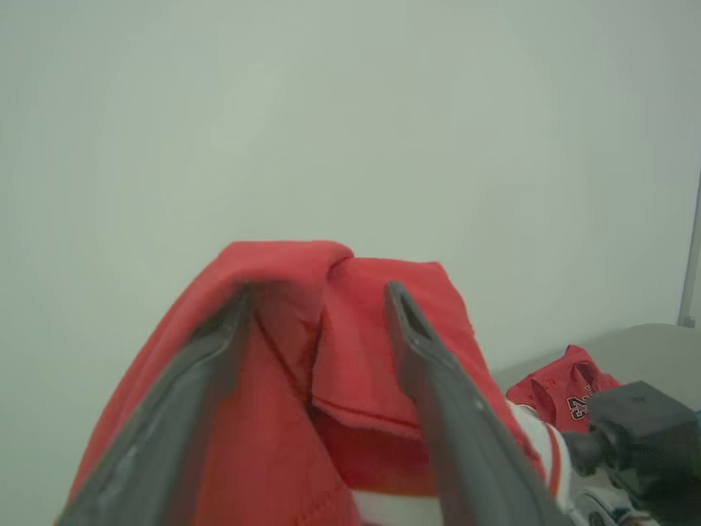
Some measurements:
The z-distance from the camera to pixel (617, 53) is 75.1 cm.
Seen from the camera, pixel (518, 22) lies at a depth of 70.7 cm.
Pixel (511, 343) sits 78.7 cm from the camera.
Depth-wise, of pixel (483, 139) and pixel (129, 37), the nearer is pixel (129, 37).
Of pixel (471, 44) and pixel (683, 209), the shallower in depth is pixel (471, 44).
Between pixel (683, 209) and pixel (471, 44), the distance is 68.0 cm.
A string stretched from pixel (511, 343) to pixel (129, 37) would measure 85.3 cm.
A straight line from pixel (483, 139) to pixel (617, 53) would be 32.9 cm long.
